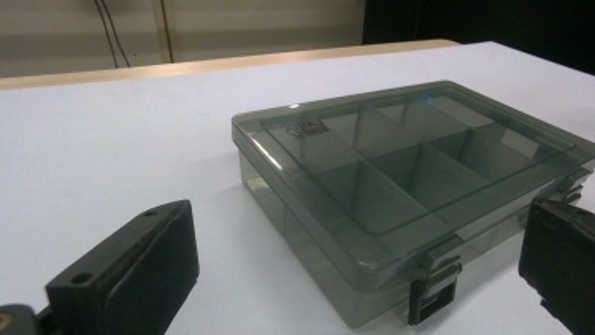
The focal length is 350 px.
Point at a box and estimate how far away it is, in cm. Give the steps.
Location: (413, 175)
Edge pixels: (274, 226), (586, 177)
Size in pixels = sqrt((586 - 274)**2 + (226 - 177)**2) = 316 px
Physical size ~ 19.0 cm
Depth = focal length * physical size / size in pixels = 350 * 19.0 / 316 = 21.0 cm
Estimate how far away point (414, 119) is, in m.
0.255
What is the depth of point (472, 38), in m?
1.301
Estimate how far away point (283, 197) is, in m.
0.167
